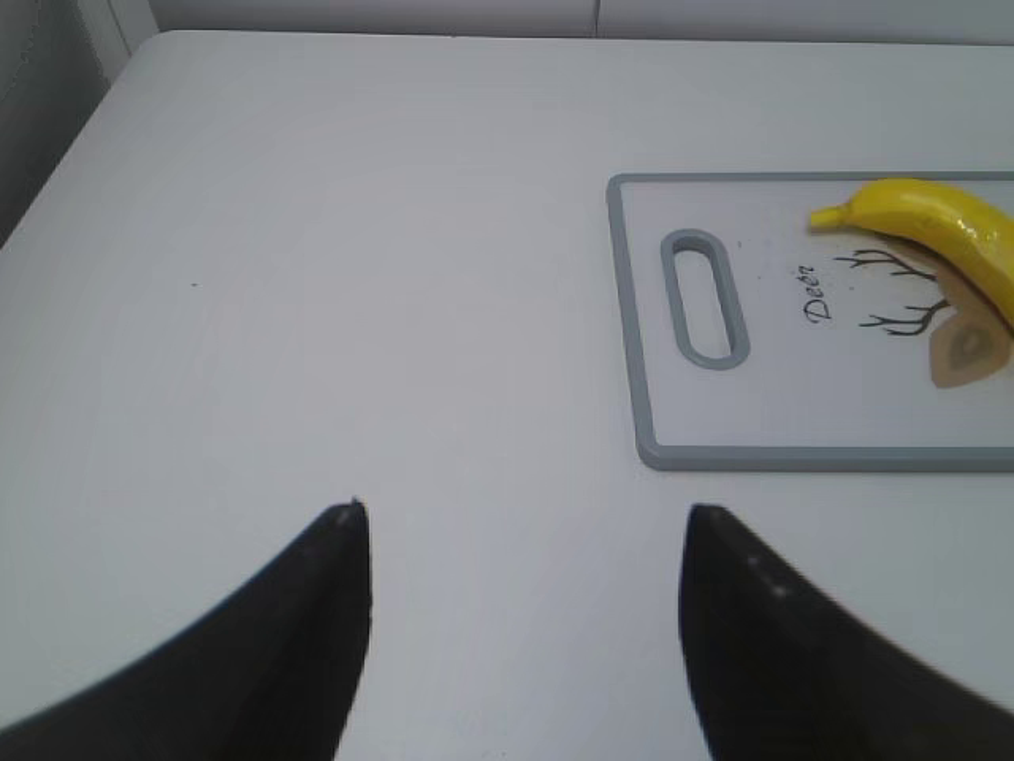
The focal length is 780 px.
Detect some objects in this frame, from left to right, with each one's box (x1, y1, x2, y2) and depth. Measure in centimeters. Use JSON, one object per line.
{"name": "white cutting board", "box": [608, 174, 1014, 471], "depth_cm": 41.3}
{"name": "yellow banana", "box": [810, 179, 1014, 328], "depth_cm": 44.4}

